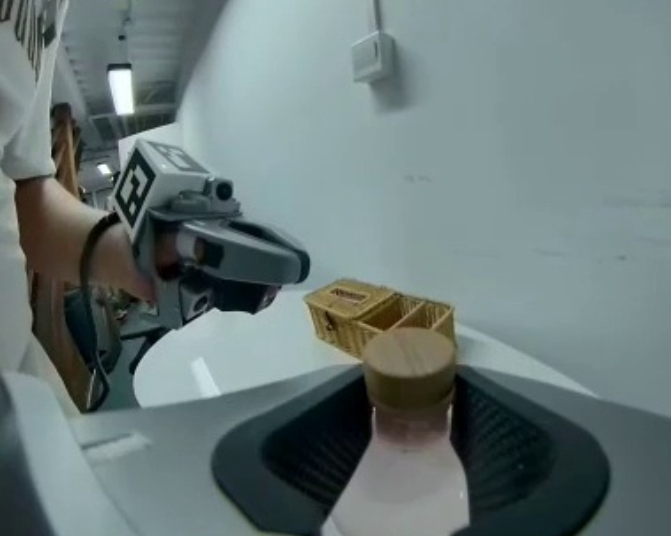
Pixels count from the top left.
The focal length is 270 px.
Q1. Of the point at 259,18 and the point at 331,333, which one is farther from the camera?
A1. the point at 259,18

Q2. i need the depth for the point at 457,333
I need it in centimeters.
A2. about 52.0 cm

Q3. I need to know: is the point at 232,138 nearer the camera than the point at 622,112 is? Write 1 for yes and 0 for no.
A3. 0

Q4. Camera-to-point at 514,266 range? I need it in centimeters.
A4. about 40.8 cm

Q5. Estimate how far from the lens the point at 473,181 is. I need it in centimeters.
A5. about 41.9 cm

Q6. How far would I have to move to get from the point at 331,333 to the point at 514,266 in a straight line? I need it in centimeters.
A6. about 38.7 cm

